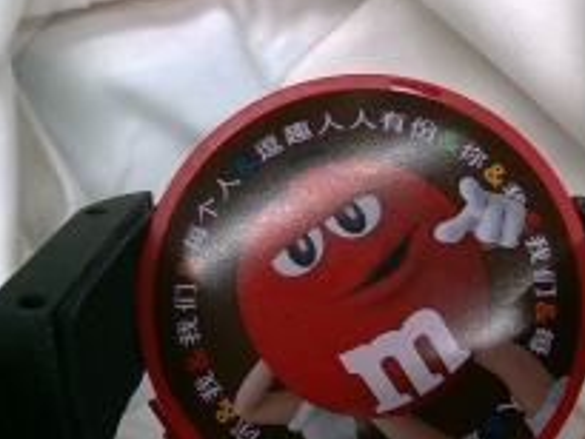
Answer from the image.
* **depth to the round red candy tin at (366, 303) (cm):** 7.7
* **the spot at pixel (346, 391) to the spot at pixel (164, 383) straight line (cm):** 2.3
